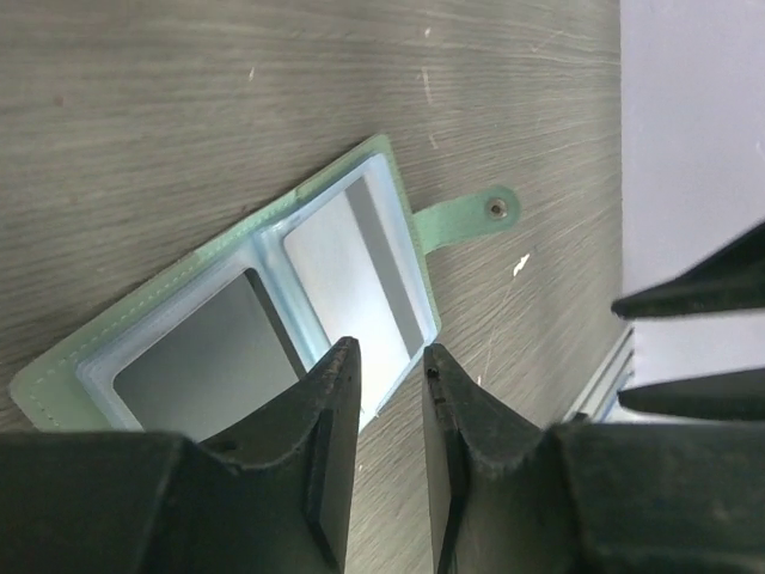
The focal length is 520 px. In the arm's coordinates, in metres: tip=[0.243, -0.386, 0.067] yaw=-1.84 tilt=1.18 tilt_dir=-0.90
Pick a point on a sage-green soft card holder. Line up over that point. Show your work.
Sage-green soft card holder: at (307, 278)
Where the gripper would land: (287, 341)
Gap right in the image ≈ 0.008 m
Gap up in the image ≈ 0.022 m
Image right, in the arm's axes = (cos(yaw), sin(yaw)) = (cos(-1.84), sin(-1.84)) = (-0.266, -0.964)
Image up, in the arm's axes = (-sin(yaw), cos(yaw)) = (0.964, -0.266)
Move = gap right × image right + gap up × image up = 0.008 × (-0.266, -0.964) + 0.022 × (0.964, -0.266) = (0.019, -0.014) m
Goal = tip + move = (0.243, -0.386) + (0.019, -0.014) = (0.262, -0.400) m
Length of the move = √(0.019² + (-0.014)²) = 0.024 m
Lined up before moving (within 0.02 m)? 0.024 ≥ 0.02, so no
